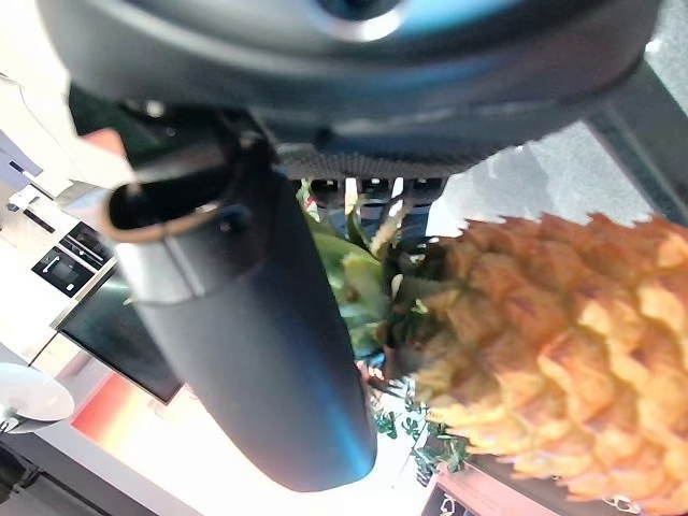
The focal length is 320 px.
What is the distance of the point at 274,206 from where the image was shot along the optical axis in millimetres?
60

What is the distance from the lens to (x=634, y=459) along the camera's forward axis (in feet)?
0.334

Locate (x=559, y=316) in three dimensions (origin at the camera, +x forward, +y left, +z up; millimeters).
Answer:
(100, -68, -15)

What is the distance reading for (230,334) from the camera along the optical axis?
64 millimetres

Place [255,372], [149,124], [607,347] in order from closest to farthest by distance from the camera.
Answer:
[149,124] → [255,372] → [607,347]

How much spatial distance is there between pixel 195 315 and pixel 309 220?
0.073m

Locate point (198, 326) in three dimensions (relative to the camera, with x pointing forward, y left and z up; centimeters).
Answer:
(6.2, 2.7, -1.1)

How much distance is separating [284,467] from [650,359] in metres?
0.107

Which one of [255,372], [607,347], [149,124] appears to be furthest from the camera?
[607,347]

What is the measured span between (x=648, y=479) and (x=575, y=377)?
49mm

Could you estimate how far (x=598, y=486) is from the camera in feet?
0.371

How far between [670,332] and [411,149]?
0.317 feet

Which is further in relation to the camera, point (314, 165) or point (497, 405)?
point (497, 405)

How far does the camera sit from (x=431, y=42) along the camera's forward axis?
38mm

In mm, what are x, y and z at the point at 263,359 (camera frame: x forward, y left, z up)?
(69, 16, -19)

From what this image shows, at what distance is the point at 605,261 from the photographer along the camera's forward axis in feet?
0.330

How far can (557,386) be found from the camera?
100 millimetres

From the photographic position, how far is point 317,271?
7.2 cm

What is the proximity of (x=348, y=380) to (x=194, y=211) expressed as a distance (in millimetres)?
58

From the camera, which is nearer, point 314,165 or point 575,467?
point 314,165

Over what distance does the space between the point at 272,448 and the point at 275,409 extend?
0.050 ft

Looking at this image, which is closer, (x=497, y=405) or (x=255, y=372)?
(x=255, y=372)

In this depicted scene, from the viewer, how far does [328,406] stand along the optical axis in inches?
3.28
